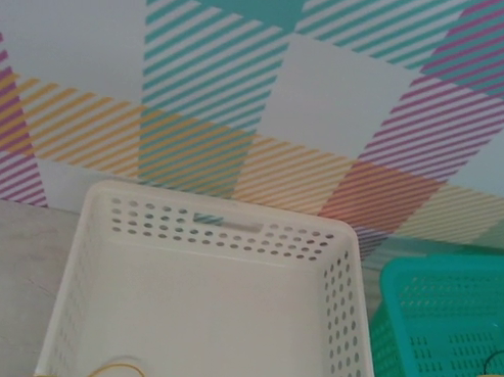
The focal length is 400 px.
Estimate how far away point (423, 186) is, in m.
0.358
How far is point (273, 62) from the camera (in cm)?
25.9
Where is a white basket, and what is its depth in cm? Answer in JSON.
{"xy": [219, 203], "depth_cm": 37.1}
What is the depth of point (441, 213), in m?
0.390
